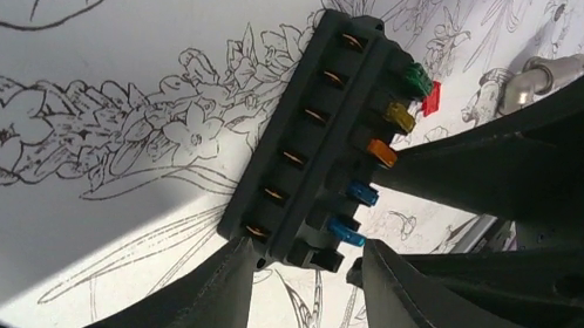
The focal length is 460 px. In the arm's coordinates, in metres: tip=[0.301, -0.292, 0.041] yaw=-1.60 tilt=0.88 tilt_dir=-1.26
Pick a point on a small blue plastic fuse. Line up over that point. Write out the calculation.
Small blue plastic fuse: pixel (358, 190)
Spot straight below the gripper: (228, 208)
Error right in the image ≈ 0.038 m
Error up in the image ≈ 0.002 m
Image right, in the arm's axes = (cos(yaw), sin(yaw)) = (cos(-1.60), sin(-1.60)) = (-0.029, -1.000)
Image up, in the arm's axes = (-sin(yaw), cos(yaw)) = (1.000, -0.029)
Move = error right × image right + error up × image up = 0.038 × (-0.029, -1.000) + 0.002 × (1.000, -0.029) = (0.001, -0.038) m
New position = tip + move = (0.301, -0.292) + (0.001, -0.038) = (0.302, -0.330) m
Length of the move = √(0.001² + (-0.038)²) = 0.038 m
Already lined up (within 0.02 m)? 0.038 ≥ 0.02, so no
